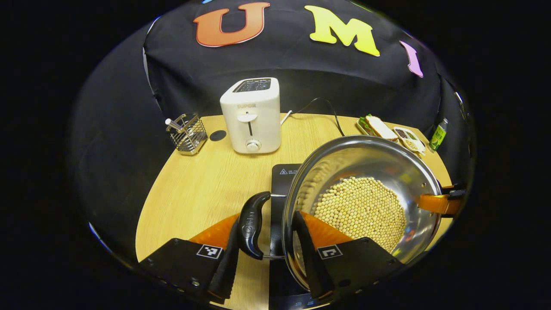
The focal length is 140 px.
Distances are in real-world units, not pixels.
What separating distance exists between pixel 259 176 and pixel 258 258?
198 millimetres

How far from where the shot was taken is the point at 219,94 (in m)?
0.451

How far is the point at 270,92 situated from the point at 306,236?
9.95 inches

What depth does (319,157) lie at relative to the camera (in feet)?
0.524

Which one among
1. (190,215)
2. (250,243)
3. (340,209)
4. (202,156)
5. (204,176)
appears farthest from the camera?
(202,156)

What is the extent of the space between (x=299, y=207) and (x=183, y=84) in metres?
0.608

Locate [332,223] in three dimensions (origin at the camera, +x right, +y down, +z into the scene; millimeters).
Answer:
(80, 103, 159)

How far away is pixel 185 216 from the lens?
0.667 feet

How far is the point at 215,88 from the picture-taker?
0.430 metres

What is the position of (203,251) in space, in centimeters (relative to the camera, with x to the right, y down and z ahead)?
(-4.4, 6.6, 5.8)

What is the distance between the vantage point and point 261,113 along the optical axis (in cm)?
23.9

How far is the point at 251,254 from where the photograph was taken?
89 mm

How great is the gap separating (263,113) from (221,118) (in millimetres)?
299

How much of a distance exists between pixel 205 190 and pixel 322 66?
581mm

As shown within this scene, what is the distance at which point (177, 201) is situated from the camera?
225mm

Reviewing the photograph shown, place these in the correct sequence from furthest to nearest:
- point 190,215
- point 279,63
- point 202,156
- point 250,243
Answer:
1. point 279,63
2. point 202,156
3. point 190,215
4. point 250,243

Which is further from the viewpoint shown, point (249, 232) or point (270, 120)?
point (270, 120)

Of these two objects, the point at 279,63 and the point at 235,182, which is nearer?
the point at 235,182

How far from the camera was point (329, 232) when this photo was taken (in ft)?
0.295

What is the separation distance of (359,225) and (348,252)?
0.427ft

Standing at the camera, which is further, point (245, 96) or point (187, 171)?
point (187, 171)

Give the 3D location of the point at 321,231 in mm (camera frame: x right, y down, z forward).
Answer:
(38, 69, 93)

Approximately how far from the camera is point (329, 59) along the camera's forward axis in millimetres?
359
